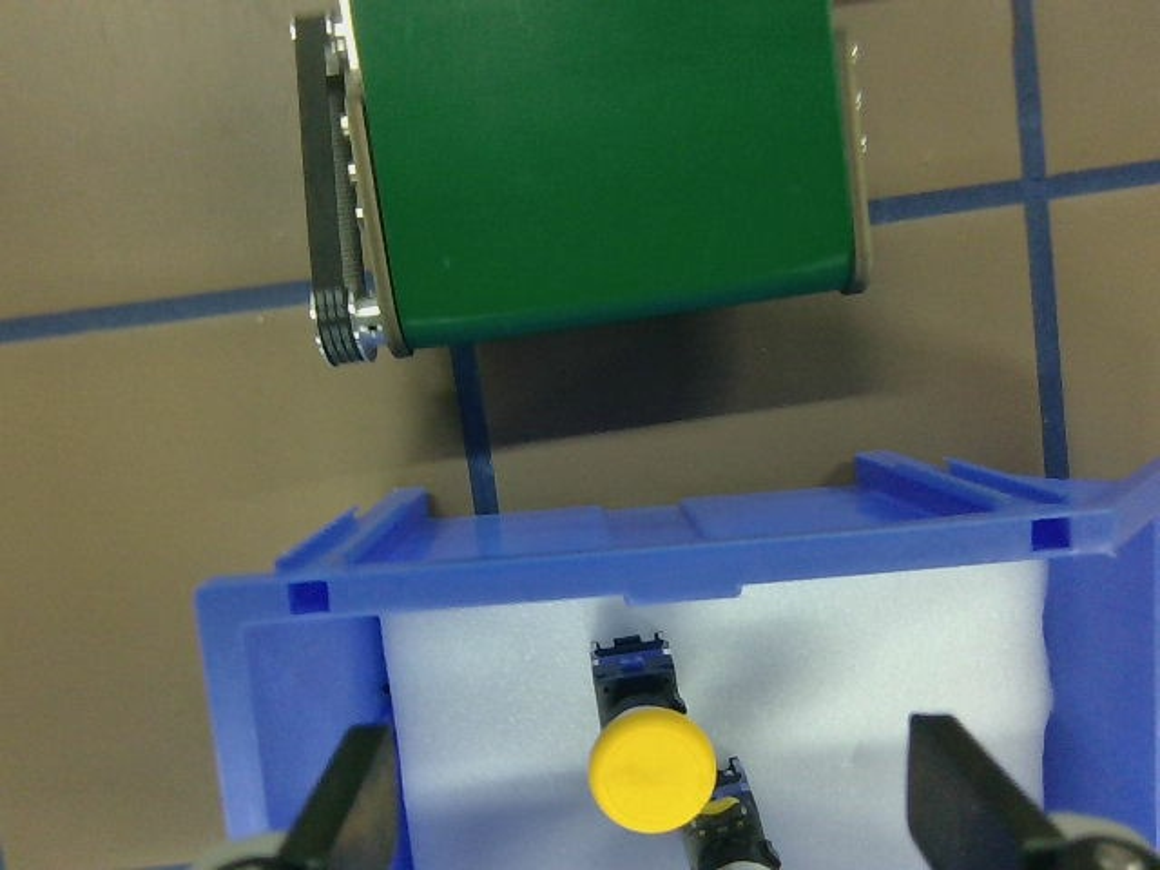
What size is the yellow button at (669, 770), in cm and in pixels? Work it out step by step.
True size ≈ 3.8 cm
Edge pixels: (589, 770), (715, 770)
Size in the image = 715 - 589 = 126 px
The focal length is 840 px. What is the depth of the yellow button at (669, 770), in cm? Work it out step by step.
Depth = focal length · true size / size in the image = 840 · 3.8 / 126 = 25.3 cm
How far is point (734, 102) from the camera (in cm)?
26.8
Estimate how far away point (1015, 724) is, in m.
0.334
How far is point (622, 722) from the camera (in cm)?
25.9
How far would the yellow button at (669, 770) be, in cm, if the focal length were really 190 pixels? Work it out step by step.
Depth = focal length · true size / size in the image = 190 · 3.8 / 126 = 5.7 cm
